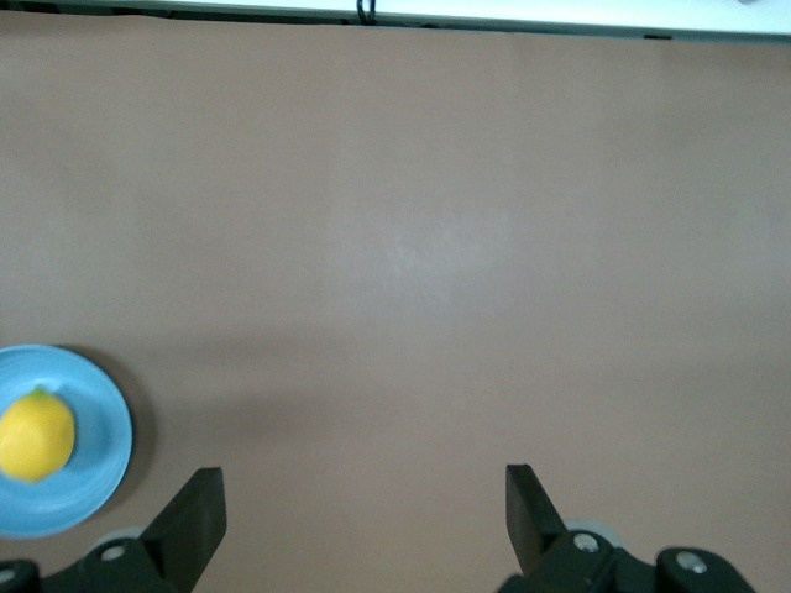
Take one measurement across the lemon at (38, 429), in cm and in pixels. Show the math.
True size ≈ 9.1 cm
Edges: (38, 388), (38, 481)
Size in the image = 481 − 388 = 93 px
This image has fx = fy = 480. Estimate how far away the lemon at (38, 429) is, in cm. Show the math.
Distance from the camera = focal length × true size ÷ size in the image = 480 × 9.1 ÷ 93 = 47.0 cm
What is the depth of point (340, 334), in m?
0.557
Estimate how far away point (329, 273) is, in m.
0.555
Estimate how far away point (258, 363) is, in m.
0.548
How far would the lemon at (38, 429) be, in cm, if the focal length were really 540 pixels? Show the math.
Distance from the camera = focal length × true size ÷ size in the image = 540 × 9.1 ÷ 93 = 52.8 cm
